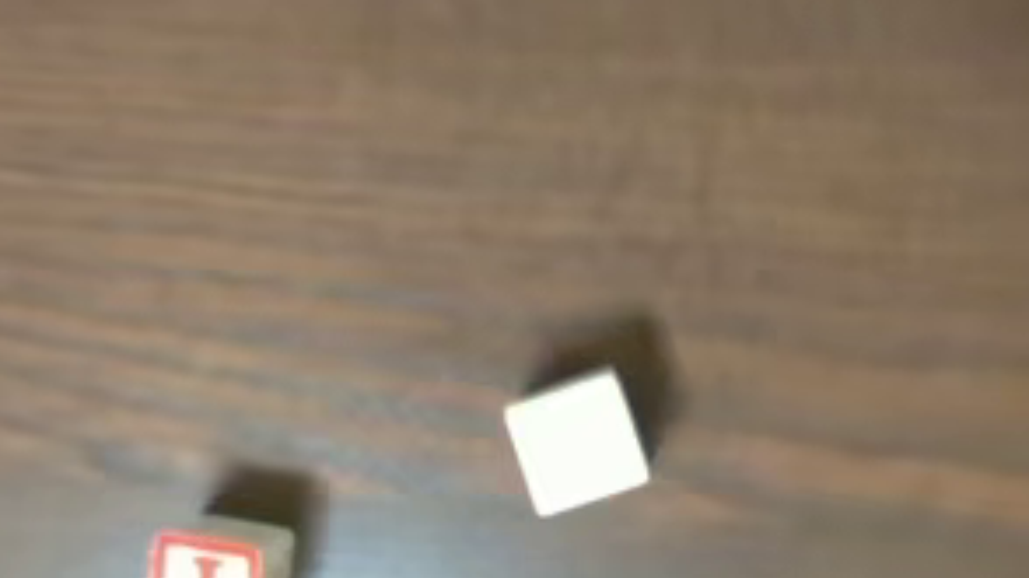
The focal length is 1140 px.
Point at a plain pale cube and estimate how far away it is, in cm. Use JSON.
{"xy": [572, 429], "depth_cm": 29.3}
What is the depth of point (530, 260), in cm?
32.1
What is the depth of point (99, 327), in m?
0.334
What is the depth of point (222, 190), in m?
0.327
